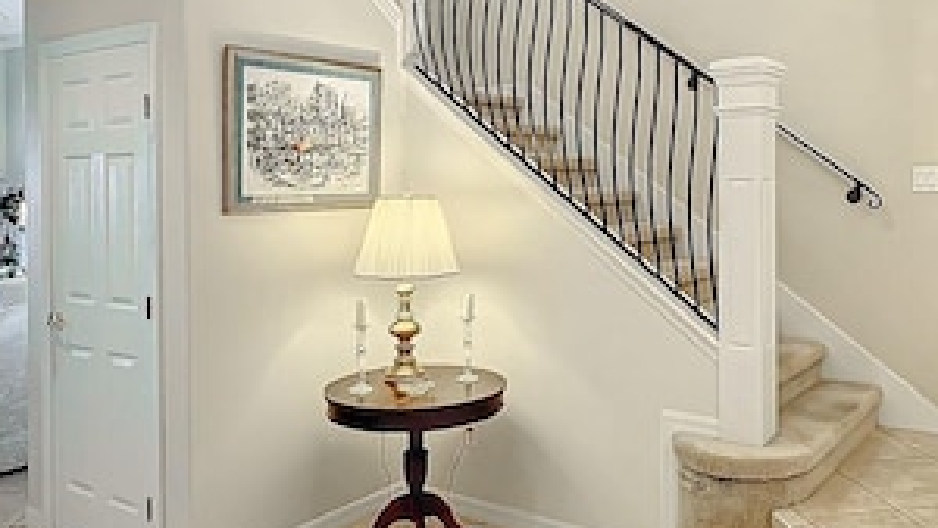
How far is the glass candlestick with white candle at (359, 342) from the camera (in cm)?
319.0
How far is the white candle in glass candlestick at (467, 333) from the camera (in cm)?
353.3
